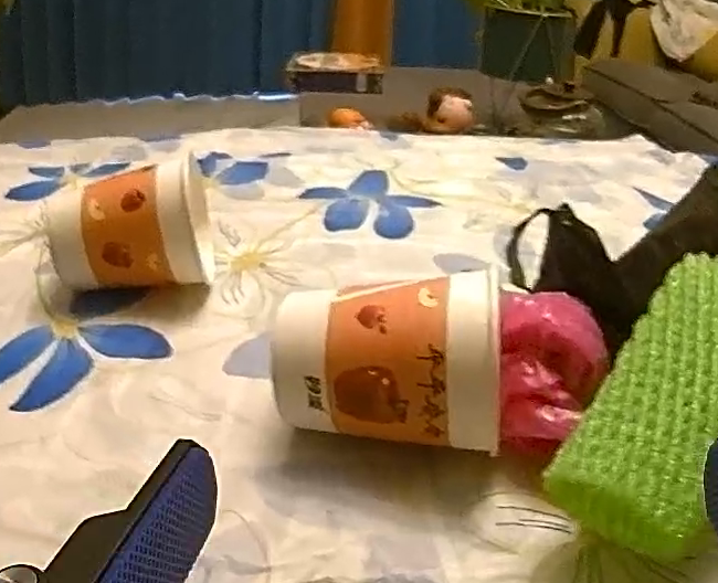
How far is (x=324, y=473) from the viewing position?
0.242 m

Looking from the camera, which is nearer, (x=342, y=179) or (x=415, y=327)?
(x=415, y=327)

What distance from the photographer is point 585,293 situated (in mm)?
265

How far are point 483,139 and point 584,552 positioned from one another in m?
0.446

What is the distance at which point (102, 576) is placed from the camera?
0.080 metres

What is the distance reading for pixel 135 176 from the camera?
1.064 feet

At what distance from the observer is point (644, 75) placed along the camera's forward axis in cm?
220.0

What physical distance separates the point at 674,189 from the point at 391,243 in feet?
0.855

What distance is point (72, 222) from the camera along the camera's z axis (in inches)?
12.41

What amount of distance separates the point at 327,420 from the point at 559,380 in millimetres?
85

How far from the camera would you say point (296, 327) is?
0.780ft

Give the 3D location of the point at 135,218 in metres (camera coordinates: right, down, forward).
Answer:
(-0.109, -0.034, 0.314)

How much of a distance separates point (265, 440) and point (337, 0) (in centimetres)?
304.0

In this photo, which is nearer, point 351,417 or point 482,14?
point 351,417

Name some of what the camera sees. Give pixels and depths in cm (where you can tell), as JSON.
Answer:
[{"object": "black bag", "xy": [647, 250]}, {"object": "green foam net", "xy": [692, 393]}, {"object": "pink bag", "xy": [548, 360], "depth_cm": 23.6}]

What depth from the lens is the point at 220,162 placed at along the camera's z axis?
1.680 feet

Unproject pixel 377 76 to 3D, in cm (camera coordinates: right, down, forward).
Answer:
(3.8, -55.5, 169.0)

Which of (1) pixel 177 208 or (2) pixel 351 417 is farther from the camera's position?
(1) pixel 177 208
